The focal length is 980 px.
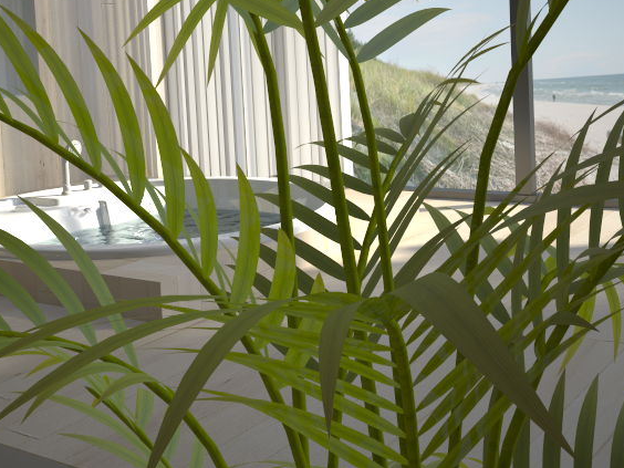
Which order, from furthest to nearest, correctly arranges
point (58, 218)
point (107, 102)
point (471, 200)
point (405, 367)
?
point (107, 102), point (471, 200), point (58, 218), point (405, 367)

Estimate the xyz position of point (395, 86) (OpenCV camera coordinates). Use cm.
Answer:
(122, -214, 1423)

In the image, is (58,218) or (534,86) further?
(534,86)

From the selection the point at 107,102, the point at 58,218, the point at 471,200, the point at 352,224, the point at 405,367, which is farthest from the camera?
the point at 107,102

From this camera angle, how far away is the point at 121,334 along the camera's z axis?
29 cm

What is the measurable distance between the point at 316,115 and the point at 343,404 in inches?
172

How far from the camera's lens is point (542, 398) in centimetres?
223

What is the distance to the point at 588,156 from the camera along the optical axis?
46.9ft

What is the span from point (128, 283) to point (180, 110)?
2.58 metres

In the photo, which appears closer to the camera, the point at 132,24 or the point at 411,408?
the point at 411,408

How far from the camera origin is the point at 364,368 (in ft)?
1.59

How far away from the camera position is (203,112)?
5.28 metres

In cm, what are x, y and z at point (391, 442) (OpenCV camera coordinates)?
(15, 41, 203)

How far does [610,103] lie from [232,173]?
32.9ft

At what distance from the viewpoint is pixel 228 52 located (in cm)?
513

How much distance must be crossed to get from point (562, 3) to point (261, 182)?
3.99 meters

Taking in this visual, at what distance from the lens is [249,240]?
54 cm

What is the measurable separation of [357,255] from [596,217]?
305 cm

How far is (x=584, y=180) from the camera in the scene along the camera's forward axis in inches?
565

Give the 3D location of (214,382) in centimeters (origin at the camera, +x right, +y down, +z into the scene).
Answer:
(-24, 35, 238)

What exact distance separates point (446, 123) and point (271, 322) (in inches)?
553

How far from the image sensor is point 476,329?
222 mm

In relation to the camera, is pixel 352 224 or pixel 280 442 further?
pixel 352 224
